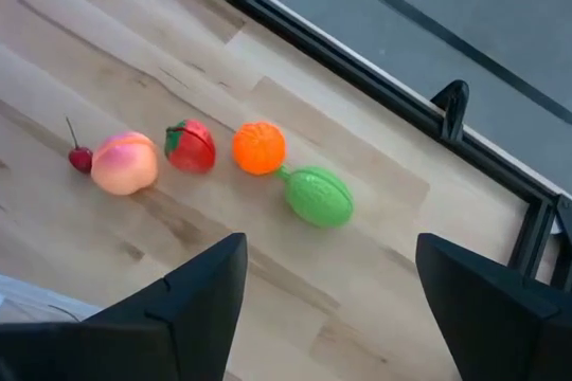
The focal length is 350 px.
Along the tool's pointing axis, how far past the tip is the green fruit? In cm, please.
about 19.7 cm
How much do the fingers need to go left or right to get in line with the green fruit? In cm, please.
0.3 cm to the left
